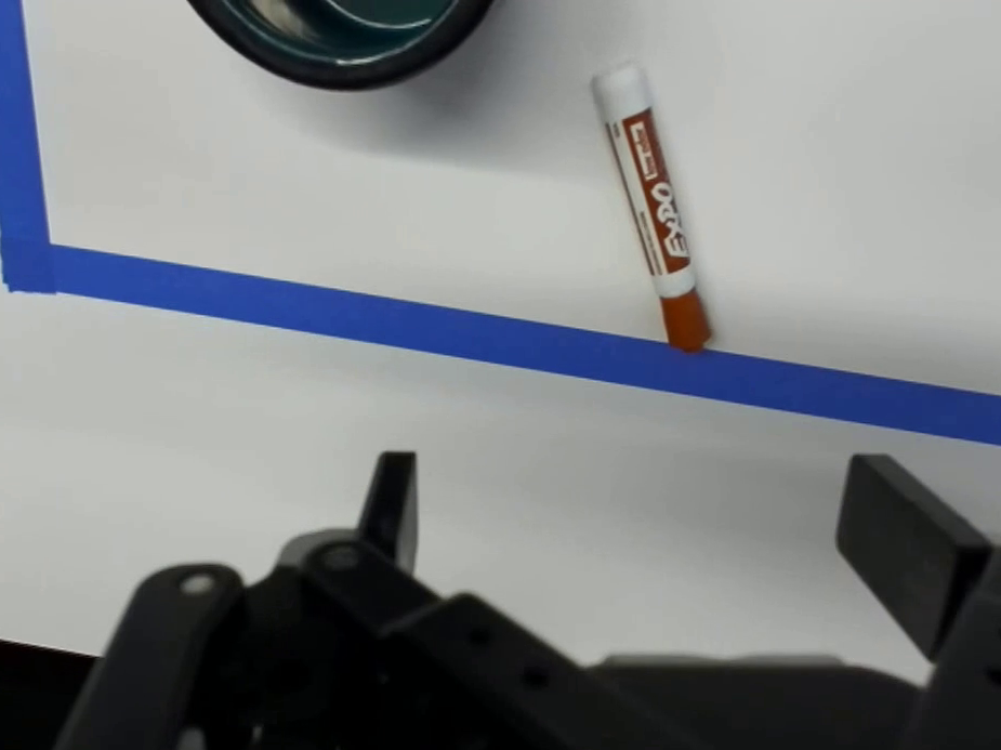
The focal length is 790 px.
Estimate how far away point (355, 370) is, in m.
0.37
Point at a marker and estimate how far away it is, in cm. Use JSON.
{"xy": [618, 88], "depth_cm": 28.8}
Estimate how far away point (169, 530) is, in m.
0.43
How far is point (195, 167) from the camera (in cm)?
33.7
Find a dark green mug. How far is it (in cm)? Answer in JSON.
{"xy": [339, 44], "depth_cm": 26.6}
